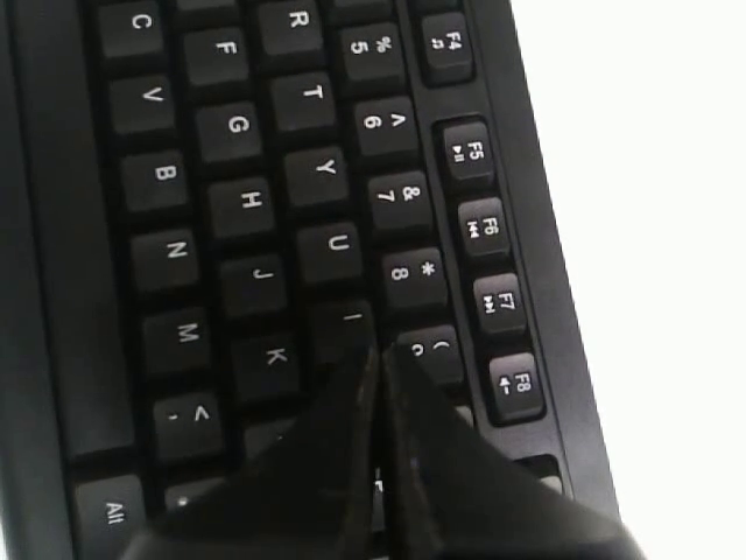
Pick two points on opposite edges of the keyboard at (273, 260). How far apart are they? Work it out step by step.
True size ≈ 12.4 cm
Endpoints: (40, 282), (555, 235)
Apparent size = √((555 − 40)² + (282 − 235)²) = 517 px
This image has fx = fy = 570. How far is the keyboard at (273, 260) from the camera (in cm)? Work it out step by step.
Distance from the camera = focal length × true size / apparent size = 570 × 12.4 / 517 = 13.7 cm
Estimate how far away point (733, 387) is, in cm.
15.7
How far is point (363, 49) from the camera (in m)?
0.143
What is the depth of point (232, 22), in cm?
14.3
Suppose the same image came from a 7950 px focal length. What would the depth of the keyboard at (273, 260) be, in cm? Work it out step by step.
Distance from the camera = focal length × true size / apparent size = 7950 × 12.4 / 517 = 190.7 cm
